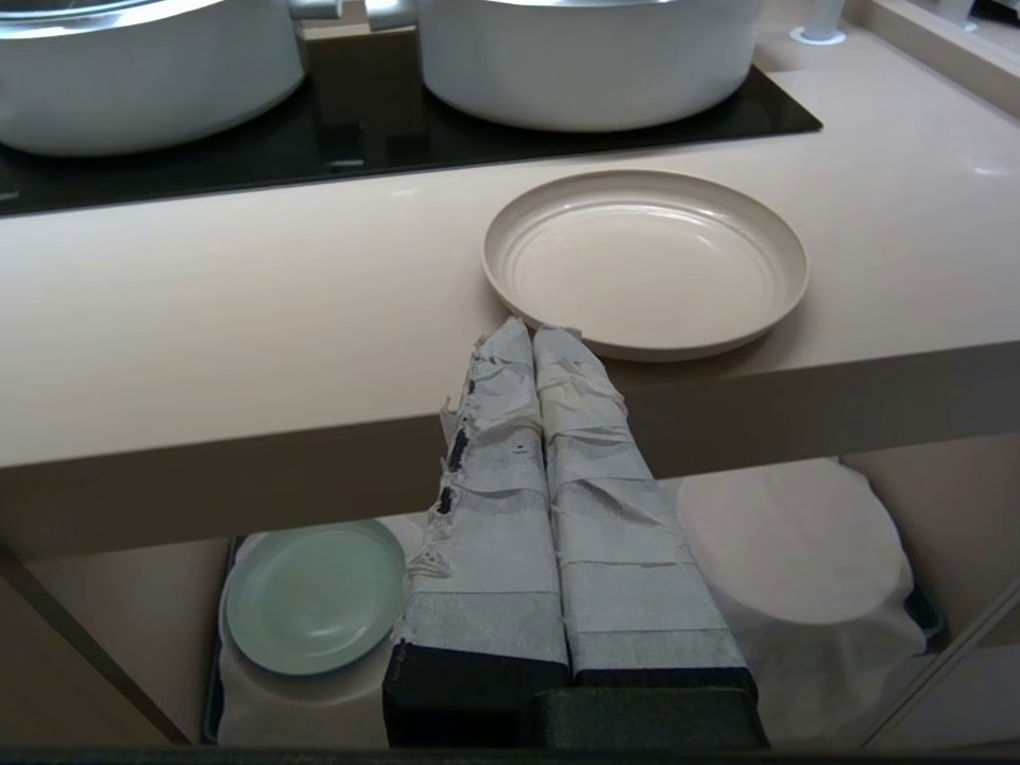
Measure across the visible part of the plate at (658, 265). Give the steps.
Real span: about 19.7 cm
Edge pixels: (483, 265), (808, 265)
Apparent span = 808 - 483 = 325 px
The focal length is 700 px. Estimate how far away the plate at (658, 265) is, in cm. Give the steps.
Distance = focal length * real span / apparent span = 700 * 19.7 / 325 = 42.4 cm
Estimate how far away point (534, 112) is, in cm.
58.1
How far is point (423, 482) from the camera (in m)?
0.41
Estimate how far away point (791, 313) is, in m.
0.42
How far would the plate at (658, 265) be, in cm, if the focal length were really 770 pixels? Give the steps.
Distance = focal length * real span / apparent span = 770 * 19.7 / 325 = 46.7 cm
